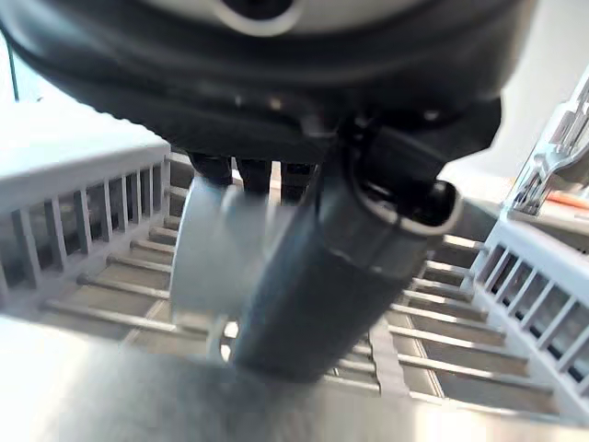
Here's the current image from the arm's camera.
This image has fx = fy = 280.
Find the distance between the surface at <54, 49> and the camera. About 4.8 cm from the camera.
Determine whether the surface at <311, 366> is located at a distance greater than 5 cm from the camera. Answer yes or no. Yes.
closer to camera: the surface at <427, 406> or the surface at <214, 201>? The surface at <427, 406>, by the look of it.
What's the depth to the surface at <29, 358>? About 6.8 cm from the camera.
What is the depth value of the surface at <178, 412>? Looks like 6.4 cm.
